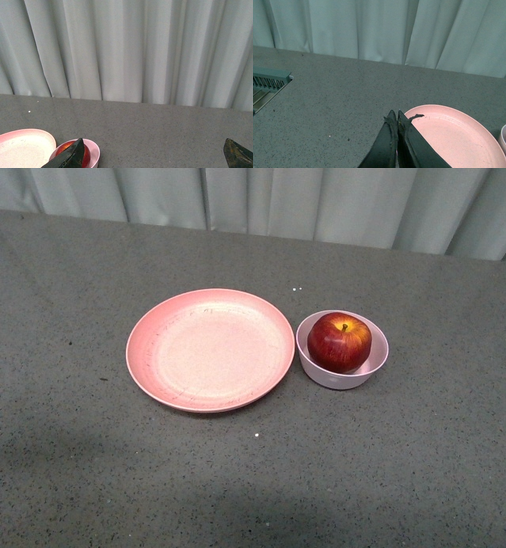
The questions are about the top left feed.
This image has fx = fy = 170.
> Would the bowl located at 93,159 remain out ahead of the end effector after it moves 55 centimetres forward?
nope
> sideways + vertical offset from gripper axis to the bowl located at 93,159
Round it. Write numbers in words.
left twelve centimetres, then down twenty-six centimetres
